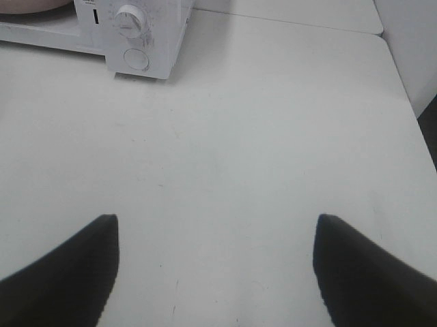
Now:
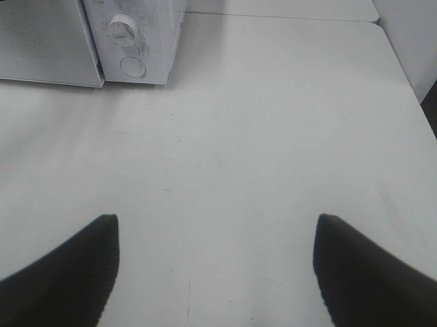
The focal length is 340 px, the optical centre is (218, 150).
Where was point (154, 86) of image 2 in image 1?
[156, 80]
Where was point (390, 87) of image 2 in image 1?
[389, 100]
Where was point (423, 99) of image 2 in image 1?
[420, 114]
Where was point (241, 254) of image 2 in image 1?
[231, 254]
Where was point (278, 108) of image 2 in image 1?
[278, 112]
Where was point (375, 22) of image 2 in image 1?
[379, 34]
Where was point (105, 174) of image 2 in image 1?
[100, 164]
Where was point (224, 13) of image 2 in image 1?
[230, 13]
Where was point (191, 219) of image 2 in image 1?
[184, 216]
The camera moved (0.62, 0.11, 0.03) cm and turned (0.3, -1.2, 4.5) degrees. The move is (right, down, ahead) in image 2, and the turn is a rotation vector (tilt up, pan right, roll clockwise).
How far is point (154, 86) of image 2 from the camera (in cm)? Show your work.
Match in image 1: (156, 80)
Lens distortion: small
With the camera's turn undone = (156, 80) rotated by (-0.3, 1.2, -4.5) degrees = (158, 87)
Disparity in x = 158 - 154 = 4 px, too small to triangulate
Depth by eye: about 54.3 cm
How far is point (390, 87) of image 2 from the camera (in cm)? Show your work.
Match in image 1: (389, 100)
Lens distortion: small
With the camera's turn undone = (389, 100) rotated by (-0.3, 1.2, -4.5) degrees = (393, 88)
Disparity in x = 393 - 390 = 3 px, too small to triangulate
Depth by eye: about 56.3 cm
